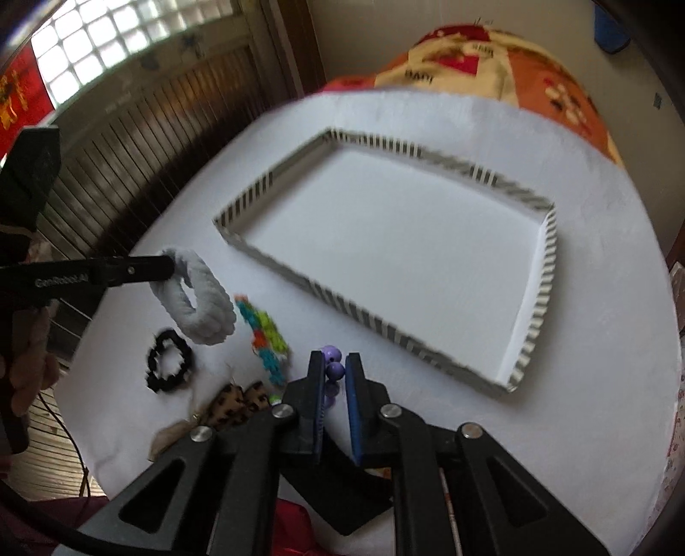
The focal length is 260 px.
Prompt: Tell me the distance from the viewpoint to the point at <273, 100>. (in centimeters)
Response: 59.4 centimeters.

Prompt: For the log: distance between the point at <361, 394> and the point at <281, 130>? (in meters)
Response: 0.480 meters.

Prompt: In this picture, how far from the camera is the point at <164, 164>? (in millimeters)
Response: 422 millimeters.

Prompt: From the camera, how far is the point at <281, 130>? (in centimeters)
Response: 41.4 centimeters.

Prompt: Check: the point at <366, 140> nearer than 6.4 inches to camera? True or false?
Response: False.

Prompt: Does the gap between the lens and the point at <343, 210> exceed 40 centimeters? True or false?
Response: False.

